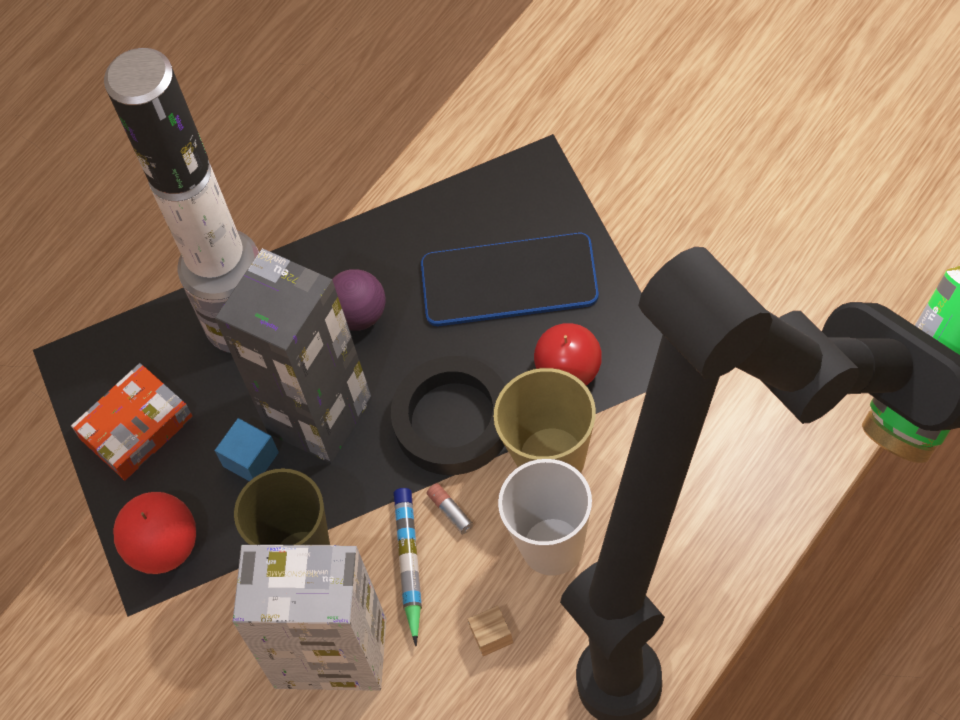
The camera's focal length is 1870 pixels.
Tell me the distance between the camera and the can at x=202, y=227. Reply in plain English. -> 1.58 m or so.
Looking at this photo, is point x=830, y=364 farther from the camera than the block at x=490, y=630? -> Nope.
Taking point x=586, y=492 as the reference, how far behind it is point x=74, y=520 in depth? Reply in plain English. -> Something like 1.05 m.
Which one's further back, the cup at x=546, y=417 or point x=834, y=540? Reply in plain English. -> point x=834, y=540
Check: point x=481, y=275 nearer than 3 m to camera? -> Yep.
depth from camera for point x=523, y=361
Reply in plain English. -> I'd estimate 1.71 m.
